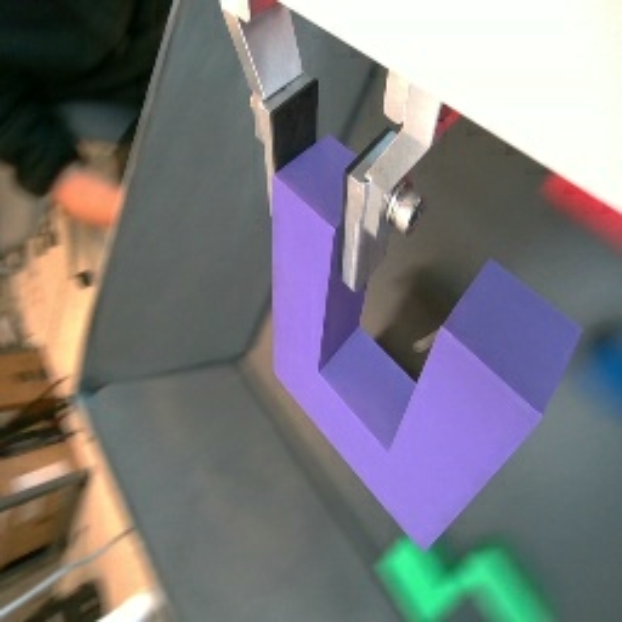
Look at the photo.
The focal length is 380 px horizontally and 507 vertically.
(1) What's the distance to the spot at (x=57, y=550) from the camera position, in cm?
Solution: About 226.4 cm
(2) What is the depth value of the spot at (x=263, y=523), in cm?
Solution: About 46.0 cm
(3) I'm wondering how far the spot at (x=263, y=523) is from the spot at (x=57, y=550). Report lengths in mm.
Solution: About 2474 mm
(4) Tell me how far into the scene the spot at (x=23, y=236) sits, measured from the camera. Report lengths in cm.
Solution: About 225.5 cm
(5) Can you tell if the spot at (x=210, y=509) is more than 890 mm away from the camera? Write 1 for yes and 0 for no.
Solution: 0
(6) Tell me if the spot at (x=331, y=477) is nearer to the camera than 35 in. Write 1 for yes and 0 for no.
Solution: 1
